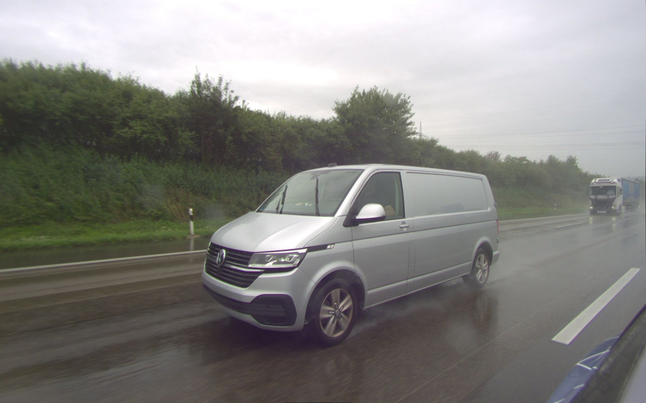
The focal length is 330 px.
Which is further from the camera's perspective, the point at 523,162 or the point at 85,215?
the point at 523,162

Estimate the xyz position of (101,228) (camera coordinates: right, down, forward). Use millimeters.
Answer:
(-8583, 1195, 13204)

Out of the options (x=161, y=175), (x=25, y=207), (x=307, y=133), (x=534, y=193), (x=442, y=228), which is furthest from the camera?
(x=534, y=193)

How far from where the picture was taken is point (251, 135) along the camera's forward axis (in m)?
21.0

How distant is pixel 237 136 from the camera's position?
21.3m

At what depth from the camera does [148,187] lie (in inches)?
612

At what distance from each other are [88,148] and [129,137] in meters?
2.05

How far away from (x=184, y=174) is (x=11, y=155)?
283 inches

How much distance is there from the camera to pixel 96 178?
48.3ft

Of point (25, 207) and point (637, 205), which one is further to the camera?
point (637, 205)

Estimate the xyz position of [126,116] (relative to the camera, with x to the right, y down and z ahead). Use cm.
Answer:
(-980, -401, 1702)

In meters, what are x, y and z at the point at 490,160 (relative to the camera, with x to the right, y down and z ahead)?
(23.04, -4.82, 44.82)

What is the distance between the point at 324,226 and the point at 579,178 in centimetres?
8889

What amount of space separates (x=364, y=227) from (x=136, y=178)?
600 inches

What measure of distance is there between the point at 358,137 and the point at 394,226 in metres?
24.8

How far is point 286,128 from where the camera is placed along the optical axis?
2286 cm

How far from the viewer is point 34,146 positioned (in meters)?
15.0

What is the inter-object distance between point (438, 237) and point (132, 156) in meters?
16.5

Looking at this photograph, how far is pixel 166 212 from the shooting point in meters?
15.4

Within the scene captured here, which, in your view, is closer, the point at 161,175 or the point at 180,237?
the point at 180,237

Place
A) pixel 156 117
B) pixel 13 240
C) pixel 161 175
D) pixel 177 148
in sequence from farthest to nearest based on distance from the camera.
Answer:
pixel 177 148
pixel 156 117
pixel 161 175
pixel 13 240

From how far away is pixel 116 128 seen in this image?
53.2 ft

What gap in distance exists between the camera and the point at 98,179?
1525cm
